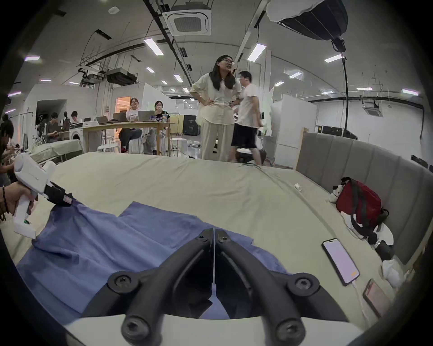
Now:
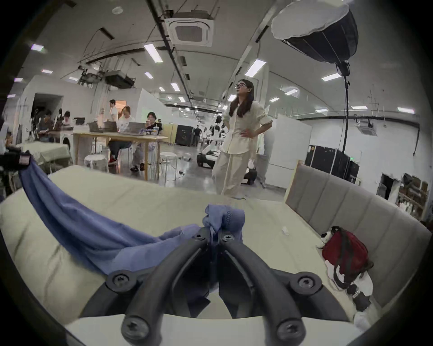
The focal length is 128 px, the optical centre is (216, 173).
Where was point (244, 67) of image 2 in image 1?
[245, 53]
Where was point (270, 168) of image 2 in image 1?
[279, 148]
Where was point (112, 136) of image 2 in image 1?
[122, 125]
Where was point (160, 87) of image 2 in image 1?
[163, 80]
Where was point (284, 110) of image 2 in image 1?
[290, 93]
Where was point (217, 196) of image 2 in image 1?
[227, 163]
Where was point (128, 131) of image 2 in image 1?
[138, 120]
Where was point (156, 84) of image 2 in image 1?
[158, 77]
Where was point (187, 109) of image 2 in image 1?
[192, 99]
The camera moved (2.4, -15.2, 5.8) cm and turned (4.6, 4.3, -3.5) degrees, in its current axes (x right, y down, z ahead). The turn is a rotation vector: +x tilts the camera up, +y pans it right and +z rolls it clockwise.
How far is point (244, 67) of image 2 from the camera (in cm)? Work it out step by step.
In image 1: (245, 53)
Lens distortion: too large to triangulate
Estimated depth ~ 455.3 cm
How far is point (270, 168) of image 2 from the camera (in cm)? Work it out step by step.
In image 1: (279, 148)
Lens distortion: too large to triangulate
Estimated depth ~ 284.1 cm
